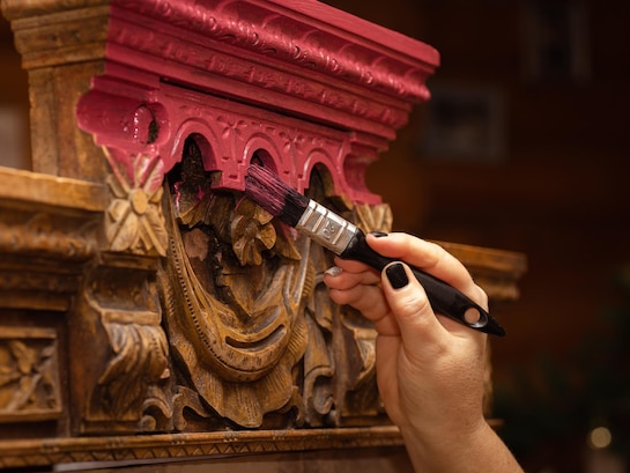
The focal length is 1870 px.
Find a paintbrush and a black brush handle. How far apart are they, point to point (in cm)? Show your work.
Paintbrush: pixel (356, 245), depth ≈ 123.2 cm
Black brush handle: pixel (432, 288), depth ≈ 126.1 cm
Offset across the image ≈ 6.0 cm
Depth offset = 126.1 - 123.2 = 2.9 cm
Total distance = √(offset across the image² + depth offset²) = √(6.0² + 2.9²) = 6.7 cm
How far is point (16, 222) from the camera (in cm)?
103.5
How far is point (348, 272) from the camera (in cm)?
127.7
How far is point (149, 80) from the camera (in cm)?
113.0
